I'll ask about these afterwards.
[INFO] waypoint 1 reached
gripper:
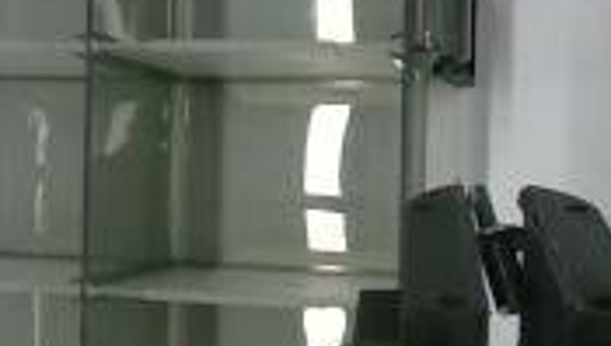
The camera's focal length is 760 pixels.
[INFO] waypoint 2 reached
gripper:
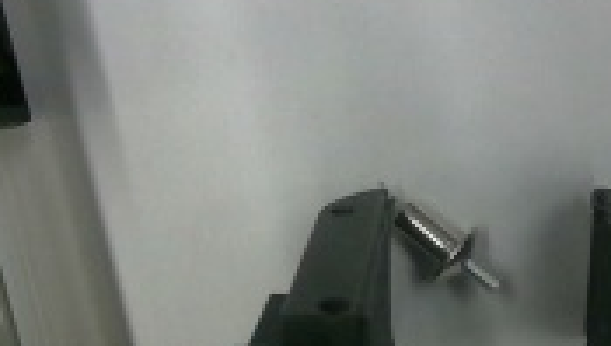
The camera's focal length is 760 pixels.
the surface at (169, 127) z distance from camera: 112 mm
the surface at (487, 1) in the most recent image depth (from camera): 104 mm
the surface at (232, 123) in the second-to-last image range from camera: 192 mm
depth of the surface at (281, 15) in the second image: 108 mm
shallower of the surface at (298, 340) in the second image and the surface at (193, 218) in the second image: the surface at (298, 340) in the second image
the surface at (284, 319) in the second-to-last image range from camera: 188 mm
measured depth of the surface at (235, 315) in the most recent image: 113 mm
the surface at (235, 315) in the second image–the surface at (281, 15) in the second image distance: 43 mm
